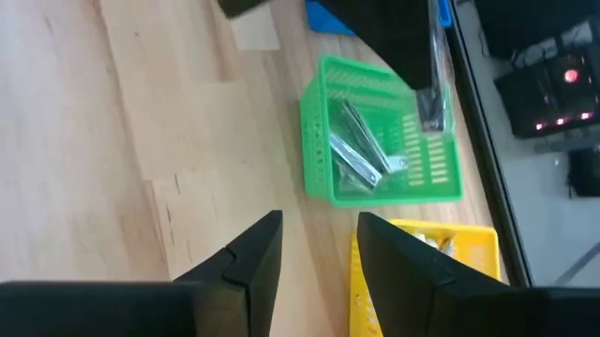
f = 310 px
So is the green basket near (x=381, y=131) left of the fingers, or right of them?
right
how far till the fingertips are even with the green basket near (x=381, y=131)
Report lengths in millimeters.
214 millimeters
